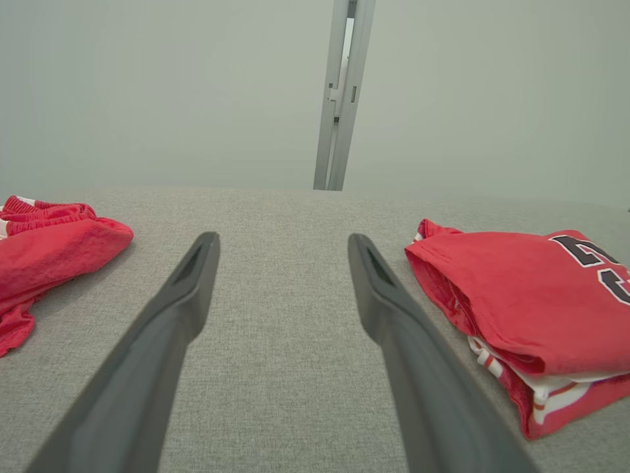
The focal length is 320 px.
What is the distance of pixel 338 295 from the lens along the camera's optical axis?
29.6cm

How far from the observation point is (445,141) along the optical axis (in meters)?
0.837

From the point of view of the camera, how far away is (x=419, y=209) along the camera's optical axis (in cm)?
48.2

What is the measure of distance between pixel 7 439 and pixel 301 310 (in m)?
0.211

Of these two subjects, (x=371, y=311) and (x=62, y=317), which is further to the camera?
(x=62, y=317)

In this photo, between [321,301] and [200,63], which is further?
[200,63]

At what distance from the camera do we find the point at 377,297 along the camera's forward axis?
84mm

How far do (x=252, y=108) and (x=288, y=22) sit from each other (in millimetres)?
193

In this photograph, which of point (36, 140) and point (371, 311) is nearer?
point (371, 311)

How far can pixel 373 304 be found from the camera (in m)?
0.086

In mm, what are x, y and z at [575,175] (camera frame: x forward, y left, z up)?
(949, -717, 169)

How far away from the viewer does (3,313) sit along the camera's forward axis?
8.13 inches

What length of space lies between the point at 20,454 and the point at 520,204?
0.667 m

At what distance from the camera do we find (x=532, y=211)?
537 mm

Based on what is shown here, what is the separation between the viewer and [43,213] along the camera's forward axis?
0.290m

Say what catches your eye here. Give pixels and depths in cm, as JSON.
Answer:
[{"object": "grey fabric-covered table", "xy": [273, 210], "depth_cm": 42.6}, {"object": "grey upright post", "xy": [339, 98], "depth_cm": 75.0}, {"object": "neatly folded red jersey", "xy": [549, 303], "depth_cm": 28.3}, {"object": "pale wall", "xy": [116, 86], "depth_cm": 65.2}]

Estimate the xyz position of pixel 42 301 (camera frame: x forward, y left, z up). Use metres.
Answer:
(0.242, 0.231, -0.057)

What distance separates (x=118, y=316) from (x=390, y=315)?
244 millimetres
